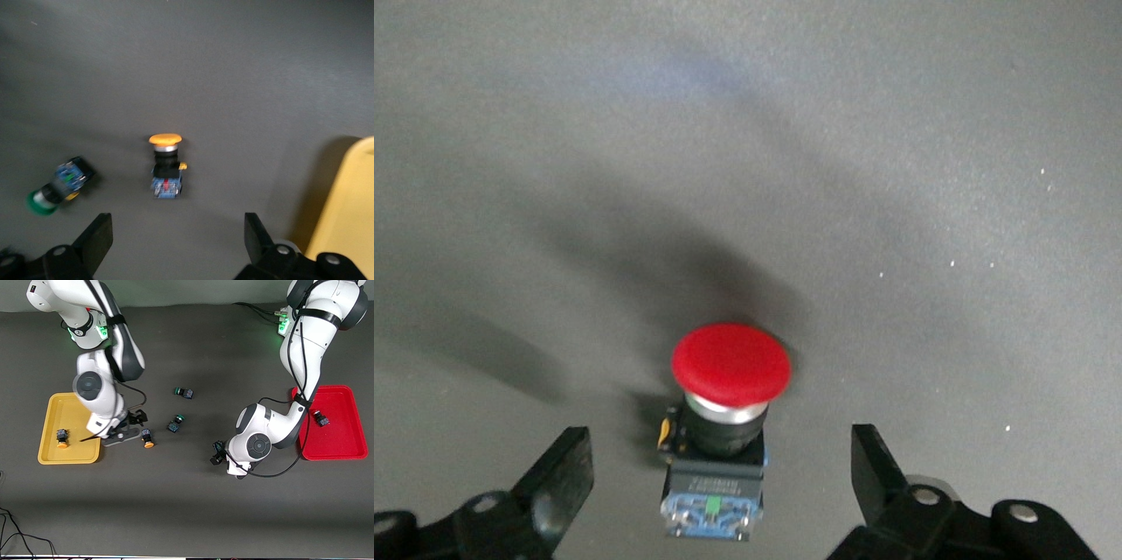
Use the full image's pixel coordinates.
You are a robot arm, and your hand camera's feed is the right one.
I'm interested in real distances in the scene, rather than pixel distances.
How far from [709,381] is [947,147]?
10.4 cm

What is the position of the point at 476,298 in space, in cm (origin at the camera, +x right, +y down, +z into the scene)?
(-9.7, 0.5, 15.8)

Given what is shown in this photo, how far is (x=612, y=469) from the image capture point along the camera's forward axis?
7.57 inches

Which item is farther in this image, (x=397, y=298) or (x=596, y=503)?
(x=596, y=503)

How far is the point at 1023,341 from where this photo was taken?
17.1 cm

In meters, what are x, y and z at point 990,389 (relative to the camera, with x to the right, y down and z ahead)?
(0.095, 0.042, 0.180)

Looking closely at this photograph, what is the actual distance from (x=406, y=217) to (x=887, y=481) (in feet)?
0.546

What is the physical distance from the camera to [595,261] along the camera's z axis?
154mm

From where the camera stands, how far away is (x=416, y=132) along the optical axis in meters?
0.135

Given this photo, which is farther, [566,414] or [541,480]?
[566,414]

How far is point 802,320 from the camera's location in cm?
16.5

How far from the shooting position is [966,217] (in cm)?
15.1

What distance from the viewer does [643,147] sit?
5.47 inches

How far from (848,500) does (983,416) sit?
0.229 ft

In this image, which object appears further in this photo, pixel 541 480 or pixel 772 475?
pixel 772 475

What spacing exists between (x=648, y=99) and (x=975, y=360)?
149mm

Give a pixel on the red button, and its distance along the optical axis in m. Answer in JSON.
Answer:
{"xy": [725, 409], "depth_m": 0.143}

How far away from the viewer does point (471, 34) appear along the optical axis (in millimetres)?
125
